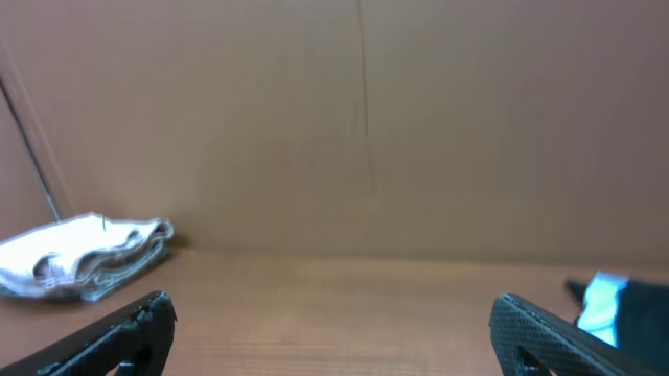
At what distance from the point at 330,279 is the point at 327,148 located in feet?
0.789

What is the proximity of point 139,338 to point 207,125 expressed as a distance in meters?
0.652

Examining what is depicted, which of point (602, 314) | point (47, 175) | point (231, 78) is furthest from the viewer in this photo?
point (47, 175)

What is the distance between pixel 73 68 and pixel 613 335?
3.393ft

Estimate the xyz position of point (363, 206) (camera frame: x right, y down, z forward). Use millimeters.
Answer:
(61, 38, 655)

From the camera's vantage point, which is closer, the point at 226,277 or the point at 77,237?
the point at 226,277

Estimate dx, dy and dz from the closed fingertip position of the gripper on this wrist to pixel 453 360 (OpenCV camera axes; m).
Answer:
(0.150, 0.181, 0.321)

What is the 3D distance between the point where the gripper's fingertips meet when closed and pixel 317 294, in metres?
0.511

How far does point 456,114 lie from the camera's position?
54.9 cm

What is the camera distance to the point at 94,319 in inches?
22.43

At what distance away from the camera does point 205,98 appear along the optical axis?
0.657 metres

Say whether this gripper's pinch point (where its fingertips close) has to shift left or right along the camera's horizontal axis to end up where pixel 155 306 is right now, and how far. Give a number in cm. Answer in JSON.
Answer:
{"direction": "left", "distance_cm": 4.5}

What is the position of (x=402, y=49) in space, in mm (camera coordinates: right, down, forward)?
(112, -216, 533)

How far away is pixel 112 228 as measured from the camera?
757 millimetres

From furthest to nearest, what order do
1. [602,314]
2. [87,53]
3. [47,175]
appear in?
1. [47,175]
2. [87,53]
3. [602,314]

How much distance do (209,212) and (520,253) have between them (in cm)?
63.7

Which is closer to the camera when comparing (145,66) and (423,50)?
(423,50)

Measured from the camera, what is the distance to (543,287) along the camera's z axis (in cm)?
53.5

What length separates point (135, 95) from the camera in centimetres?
69.9

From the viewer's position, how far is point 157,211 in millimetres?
809

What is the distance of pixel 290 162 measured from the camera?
2.165 feet

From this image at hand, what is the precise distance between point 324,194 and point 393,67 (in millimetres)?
266

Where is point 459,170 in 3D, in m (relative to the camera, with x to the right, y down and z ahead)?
(0.220, -0.027, 0.583)

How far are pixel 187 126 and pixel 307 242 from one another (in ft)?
1.130

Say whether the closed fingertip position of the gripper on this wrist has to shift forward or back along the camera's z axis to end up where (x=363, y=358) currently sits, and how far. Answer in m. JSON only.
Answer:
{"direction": "forward", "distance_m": 0.339}

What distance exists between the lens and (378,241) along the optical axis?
0.676 meters
